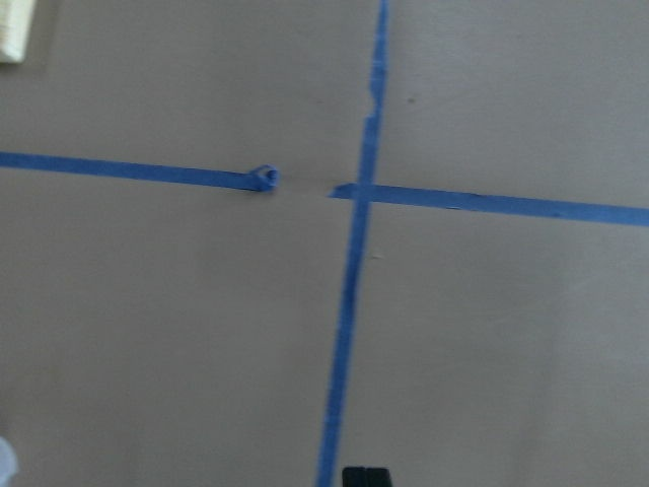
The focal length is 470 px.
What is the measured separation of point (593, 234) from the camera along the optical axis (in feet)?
0.90

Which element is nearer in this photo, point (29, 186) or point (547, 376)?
point (547, 376)

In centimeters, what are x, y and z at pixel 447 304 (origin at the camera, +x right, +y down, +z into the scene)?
(7.3, 3.7, 27.8)

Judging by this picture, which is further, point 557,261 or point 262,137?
point 262,137

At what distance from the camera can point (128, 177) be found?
30.5cm

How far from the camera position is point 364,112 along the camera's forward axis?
293 mm

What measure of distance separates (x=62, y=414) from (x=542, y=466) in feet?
0.96

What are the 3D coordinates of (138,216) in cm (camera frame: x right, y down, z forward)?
(-12.1, -1.6, 30.3)

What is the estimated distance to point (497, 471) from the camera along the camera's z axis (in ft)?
0.88

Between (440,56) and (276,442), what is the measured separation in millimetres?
258

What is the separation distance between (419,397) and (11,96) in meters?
0.33

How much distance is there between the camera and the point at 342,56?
0.978 ft

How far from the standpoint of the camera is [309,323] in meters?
0.28

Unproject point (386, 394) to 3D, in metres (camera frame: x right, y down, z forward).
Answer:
(0.037, 0.090, 0.277)

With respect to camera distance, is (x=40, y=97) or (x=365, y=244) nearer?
(x=365, y=244)

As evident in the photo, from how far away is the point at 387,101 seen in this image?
0.29 m

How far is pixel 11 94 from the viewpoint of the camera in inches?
12.52

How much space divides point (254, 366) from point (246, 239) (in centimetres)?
7.8

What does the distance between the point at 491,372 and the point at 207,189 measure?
0.21 meters

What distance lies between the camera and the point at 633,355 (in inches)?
10.43

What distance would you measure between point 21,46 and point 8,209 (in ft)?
0.36
